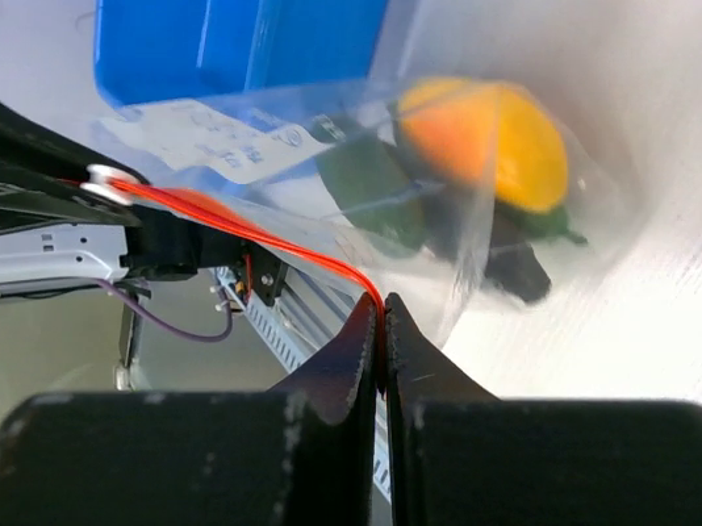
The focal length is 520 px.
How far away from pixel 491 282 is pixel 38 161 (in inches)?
10.34

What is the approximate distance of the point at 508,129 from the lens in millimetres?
306

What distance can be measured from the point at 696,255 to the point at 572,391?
0.370 ft

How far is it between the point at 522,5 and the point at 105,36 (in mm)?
480

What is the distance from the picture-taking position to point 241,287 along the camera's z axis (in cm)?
61.7

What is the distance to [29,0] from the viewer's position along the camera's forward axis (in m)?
0.651

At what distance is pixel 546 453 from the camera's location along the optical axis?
0.106ft

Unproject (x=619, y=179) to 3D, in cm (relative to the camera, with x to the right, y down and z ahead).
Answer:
(15.7, -4.9, 28.9)

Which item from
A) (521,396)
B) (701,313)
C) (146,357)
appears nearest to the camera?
(701,313)

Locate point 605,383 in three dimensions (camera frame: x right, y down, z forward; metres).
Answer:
(0.156, 0.074, 0.305)

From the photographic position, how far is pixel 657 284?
0.278 meters

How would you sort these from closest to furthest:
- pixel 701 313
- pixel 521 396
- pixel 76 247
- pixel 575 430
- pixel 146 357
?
1. pixel 575 430
2. pixel 701 313
3. pixel 521 396
4. pixel 76 247
5. pixel 146 357

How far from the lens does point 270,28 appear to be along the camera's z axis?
352 mm

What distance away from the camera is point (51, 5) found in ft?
2.187

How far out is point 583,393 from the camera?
0.316 metres

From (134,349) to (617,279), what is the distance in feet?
2.773

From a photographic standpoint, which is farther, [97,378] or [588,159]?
[97,378]

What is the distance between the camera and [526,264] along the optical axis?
33.3 centimetres

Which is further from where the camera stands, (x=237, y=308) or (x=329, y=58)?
(x=237, y=308)

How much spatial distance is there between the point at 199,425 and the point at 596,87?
32.5cm

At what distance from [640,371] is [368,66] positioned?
1.033ft

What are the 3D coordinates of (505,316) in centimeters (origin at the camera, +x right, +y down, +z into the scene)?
(10.9, 3.7, 35.6)

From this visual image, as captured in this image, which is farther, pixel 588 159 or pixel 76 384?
pixel 76 384
